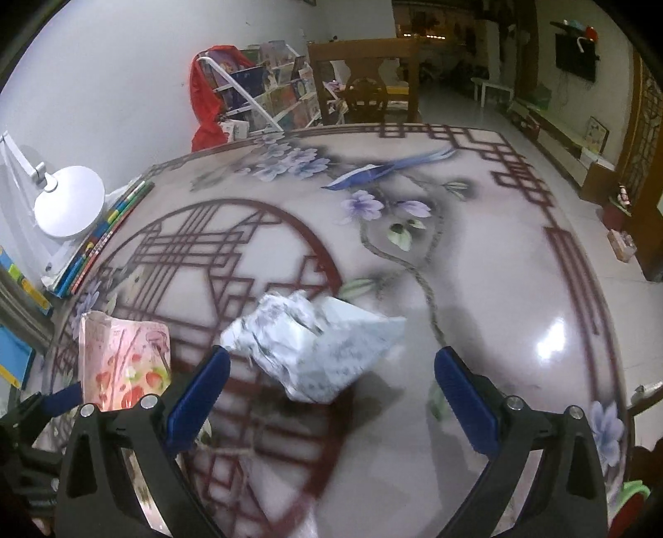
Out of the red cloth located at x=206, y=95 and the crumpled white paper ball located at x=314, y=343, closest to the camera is the crumpled white paper ball.
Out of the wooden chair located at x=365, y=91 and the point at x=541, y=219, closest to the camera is the point at x=541, y=219.
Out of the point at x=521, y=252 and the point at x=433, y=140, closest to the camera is the point at x=521, y=252.
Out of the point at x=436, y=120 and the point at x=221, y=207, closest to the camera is the point at x=221, y=207.
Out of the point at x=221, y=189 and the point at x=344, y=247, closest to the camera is the point at x=344, y=247.
